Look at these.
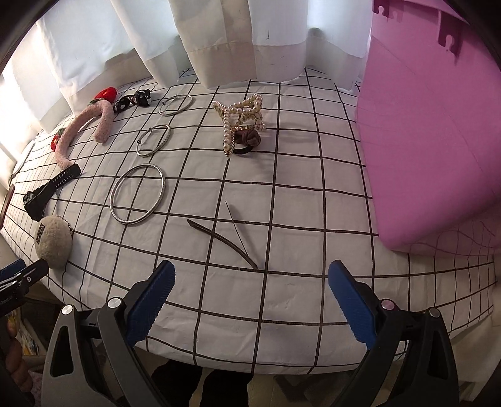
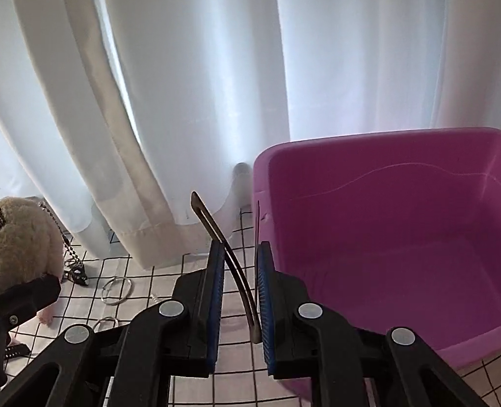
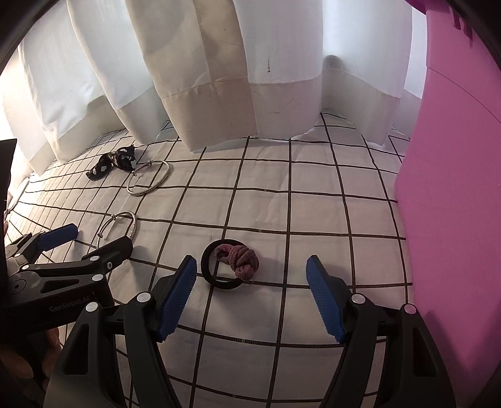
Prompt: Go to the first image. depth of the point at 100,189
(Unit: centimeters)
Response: 18.1 centimeters.

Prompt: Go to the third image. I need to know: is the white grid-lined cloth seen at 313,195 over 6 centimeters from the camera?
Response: Yes.

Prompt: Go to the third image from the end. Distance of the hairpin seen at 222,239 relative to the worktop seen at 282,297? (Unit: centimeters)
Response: 6.4 centimeters.

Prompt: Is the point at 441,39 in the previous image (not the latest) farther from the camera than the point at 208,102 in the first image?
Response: Yes.

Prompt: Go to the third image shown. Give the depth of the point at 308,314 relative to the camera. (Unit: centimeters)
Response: 10.2 centimeters.

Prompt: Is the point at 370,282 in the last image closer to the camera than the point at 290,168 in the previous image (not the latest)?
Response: Yes.

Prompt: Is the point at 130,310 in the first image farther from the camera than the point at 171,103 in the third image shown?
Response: No.

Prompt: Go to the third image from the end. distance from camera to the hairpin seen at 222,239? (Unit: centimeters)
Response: 15.0 centimeters.

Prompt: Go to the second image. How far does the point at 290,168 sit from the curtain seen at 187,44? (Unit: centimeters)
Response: 17.5 centimeters.

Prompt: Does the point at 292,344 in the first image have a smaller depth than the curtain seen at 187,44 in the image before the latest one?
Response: Yes.

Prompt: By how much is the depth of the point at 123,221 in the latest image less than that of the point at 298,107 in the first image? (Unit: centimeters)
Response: 6.0 centimeters.

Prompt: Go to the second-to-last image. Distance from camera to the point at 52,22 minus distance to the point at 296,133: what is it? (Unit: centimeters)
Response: -14.6 centimeters.

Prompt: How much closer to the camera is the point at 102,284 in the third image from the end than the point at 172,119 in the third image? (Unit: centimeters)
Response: 4.1 centimeters.

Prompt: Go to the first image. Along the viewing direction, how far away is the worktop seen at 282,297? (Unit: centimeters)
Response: 13.2 centimeters.

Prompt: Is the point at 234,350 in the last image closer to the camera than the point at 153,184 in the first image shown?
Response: Yes.

